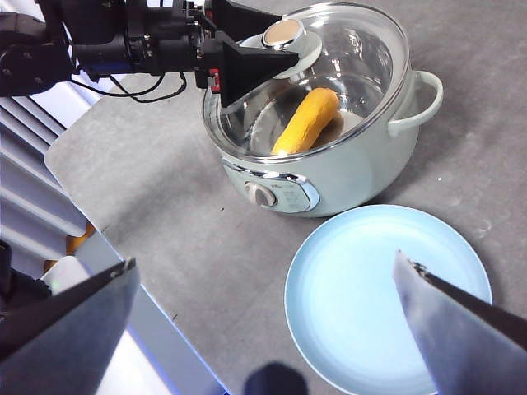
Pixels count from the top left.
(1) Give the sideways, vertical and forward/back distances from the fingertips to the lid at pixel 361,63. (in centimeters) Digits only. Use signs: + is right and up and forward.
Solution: 11.5, 5.8, 38.2
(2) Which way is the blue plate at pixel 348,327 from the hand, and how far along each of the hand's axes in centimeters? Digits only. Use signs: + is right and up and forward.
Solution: 8.1, -19.1, 19.2
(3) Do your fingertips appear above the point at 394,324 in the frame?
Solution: yes
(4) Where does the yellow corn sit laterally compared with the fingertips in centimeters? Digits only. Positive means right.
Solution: 5.8
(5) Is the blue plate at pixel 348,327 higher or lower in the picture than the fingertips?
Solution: lower
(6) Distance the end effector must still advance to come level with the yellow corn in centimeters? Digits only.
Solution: 34.2
